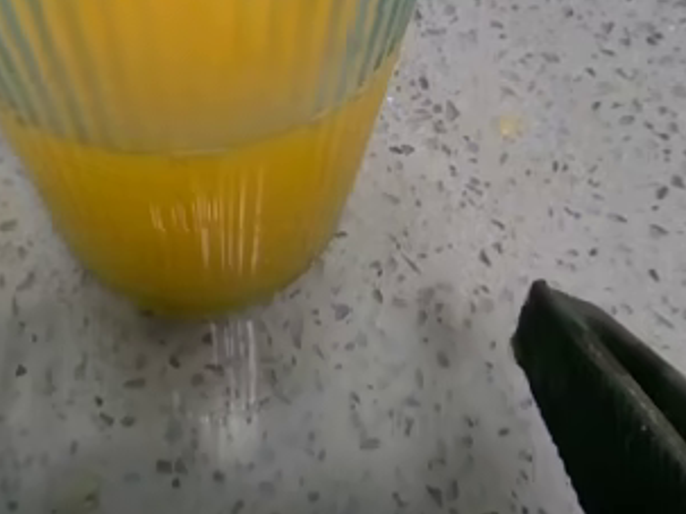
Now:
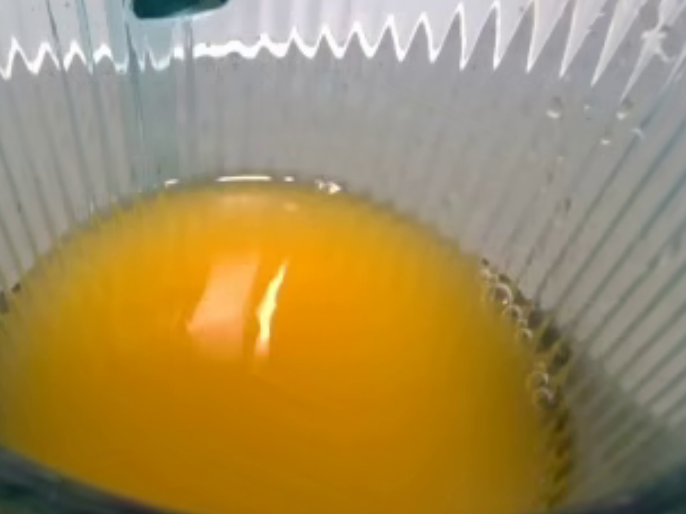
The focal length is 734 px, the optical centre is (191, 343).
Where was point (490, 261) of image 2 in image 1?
out of view
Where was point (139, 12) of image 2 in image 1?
out of view
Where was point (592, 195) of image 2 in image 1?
out of view
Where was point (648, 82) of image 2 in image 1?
out of view
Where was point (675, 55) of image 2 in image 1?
out of view
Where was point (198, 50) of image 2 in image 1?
out of view
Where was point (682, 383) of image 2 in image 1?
out of view
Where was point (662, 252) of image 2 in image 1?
out of view
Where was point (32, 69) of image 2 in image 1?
out of view
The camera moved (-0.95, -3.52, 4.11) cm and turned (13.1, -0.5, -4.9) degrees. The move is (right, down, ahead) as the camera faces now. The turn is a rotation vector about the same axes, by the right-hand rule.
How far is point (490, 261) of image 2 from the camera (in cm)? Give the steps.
In image 1: out of view, so can't triangulate
Estimated depth: about 10.7 cm
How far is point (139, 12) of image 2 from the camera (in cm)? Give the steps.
In image 1: out of view, so can't triangulate
Estimated depth: about 10.6 cm
